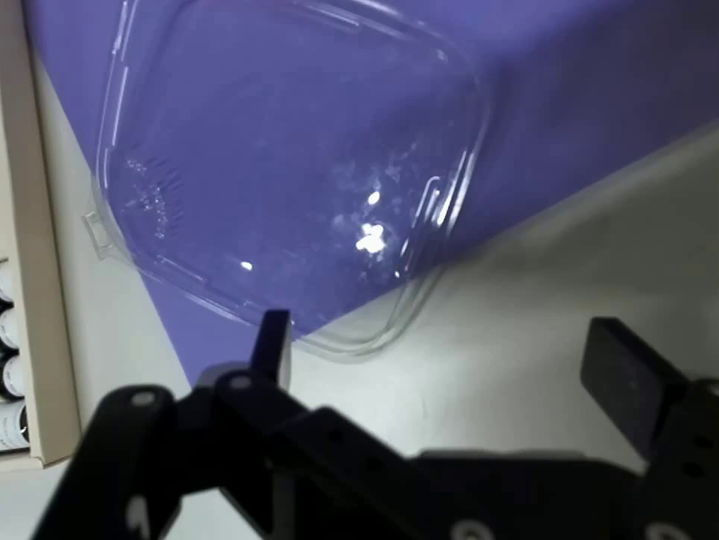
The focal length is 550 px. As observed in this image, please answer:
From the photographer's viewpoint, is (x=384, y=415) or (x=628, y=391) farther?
(x=384, y=415)

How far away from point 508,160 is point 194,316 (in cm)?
16.2

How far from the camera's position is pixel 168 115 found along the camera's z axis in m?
0.274

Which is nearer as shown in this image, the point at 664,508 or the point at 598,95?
the point at 664,508

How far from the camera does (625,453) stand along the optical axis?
220 mm

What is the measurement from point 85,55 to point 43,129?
4.5 centimetres

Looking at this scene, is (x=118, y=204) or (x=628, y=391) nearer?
(x=628, y=391)

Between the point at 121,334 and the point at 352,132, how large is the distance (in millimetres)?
154

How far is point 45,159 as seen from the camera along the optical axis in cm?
29.0

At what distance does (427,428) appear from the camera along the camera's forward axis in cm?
23.8

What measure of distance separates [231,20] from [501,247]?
0.556 ft

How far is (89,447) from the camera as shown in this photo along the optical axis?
0.092 meters

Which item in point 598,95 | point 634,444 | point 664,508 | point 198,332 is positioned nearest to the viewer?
point 664,508

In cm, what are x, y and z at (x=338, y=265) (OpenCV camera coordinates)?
(-1.0, -0.2, 25.0)

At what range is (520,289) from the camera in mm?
232

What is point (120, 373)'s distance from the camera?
275 mm

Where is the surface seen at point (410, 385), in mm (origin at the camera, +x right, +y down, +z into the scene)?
(22, 50, 241)

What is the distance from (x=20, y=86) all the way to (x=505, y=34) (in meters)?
0.245

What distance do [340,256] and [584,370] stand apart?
0.120 meters

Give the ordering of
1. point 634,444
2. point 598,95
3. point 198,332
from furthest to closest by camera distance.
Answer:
point 198,332
point 598,95
point 634,444

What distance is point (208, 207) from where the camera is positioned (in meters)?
0.266

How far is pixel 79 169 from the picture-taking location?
28.5 cm

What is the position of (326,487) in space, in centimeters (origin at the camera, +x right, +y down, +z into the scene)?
(-0.5, 3.3, 8.3)
